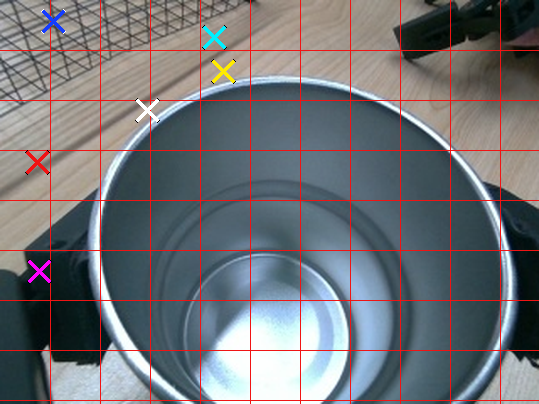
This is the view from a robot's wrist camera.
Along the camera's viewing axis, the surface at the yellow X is 223 mm out.
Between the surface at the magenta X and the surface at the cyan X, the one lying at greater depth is the surface at the cyan X.
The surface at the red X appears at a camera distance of 170 mm.
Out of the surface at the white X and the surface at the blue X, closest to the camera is the surface at the white X.
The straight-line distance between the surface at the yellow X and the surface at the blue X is 112 mm.
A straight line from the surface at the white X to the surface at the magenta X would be 147 mm long.
